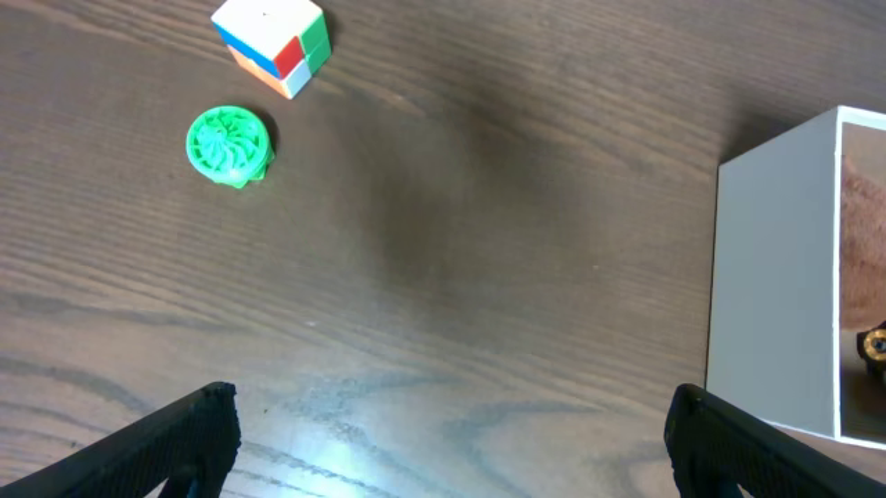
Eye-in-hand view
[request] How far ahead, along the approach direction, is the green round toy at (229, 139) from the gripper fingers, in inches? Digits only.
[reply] 8.9
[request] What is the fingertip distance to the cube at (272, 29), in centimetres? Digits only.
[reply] 27.8
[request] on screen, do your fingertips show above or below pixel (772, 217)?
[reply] below
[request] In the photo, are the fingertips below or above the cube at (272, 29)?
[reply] below
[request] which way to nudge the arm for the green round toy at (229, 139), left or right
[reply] left
